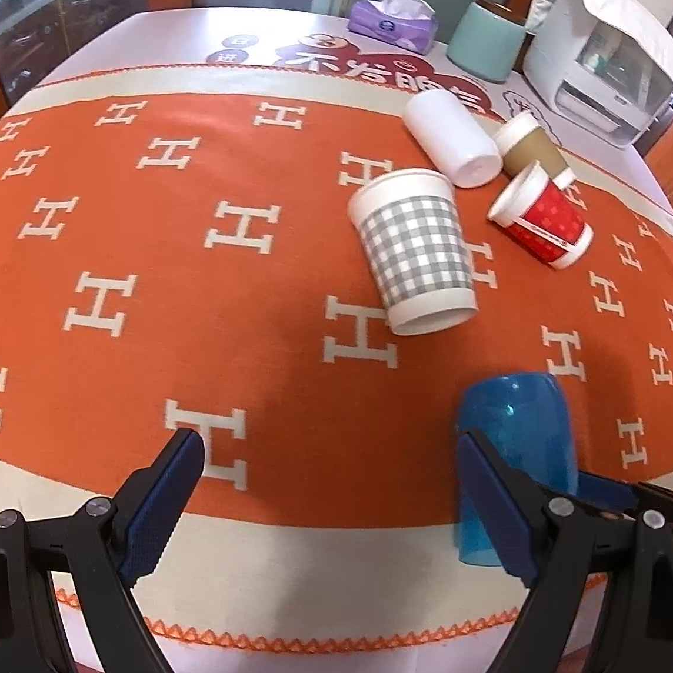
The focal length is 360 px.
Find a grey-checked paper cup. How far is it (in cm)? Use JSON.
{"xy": [415, 252], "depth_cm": 22.6}
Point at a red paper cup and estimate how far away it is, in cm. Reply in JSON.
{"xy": [542, 216], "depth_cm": 28.7}
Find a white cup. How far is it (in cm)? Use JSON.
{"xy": [450, 137], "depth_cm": 32.1}
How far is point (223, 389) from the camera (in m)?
0.230
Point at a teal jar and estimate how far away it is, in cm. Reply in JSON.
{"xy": [486, 40], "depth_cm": 47.1}
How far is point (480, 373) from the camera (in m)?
0.269
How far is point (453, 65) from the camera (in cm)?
55.2
